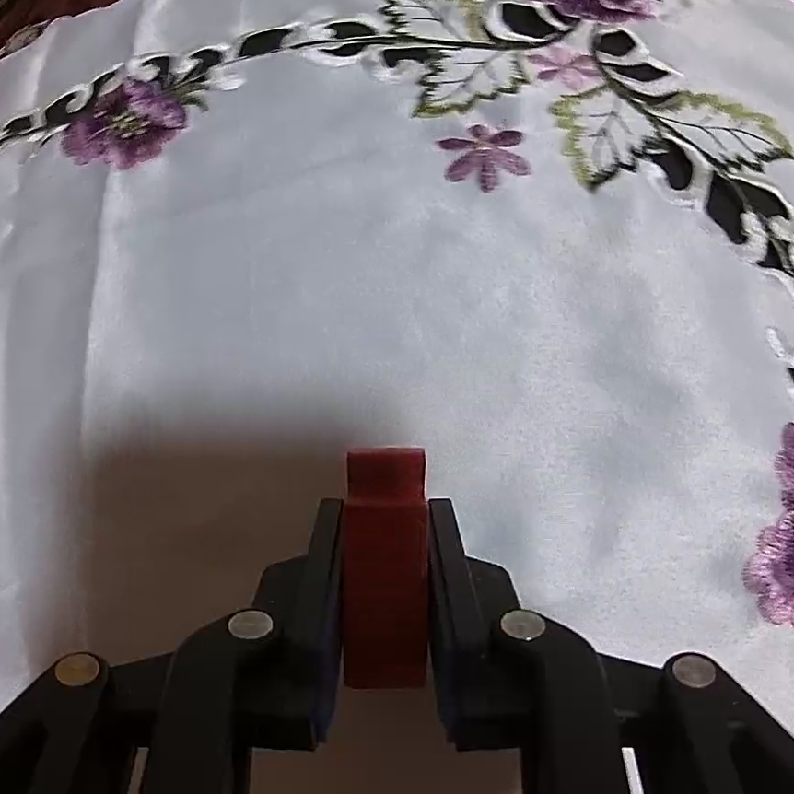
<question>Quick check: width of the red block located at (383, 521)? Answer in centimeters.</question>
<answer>About 1.5cm</answer>
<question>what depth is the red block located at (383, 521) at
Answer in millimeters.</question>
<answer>About 97mm</answer>
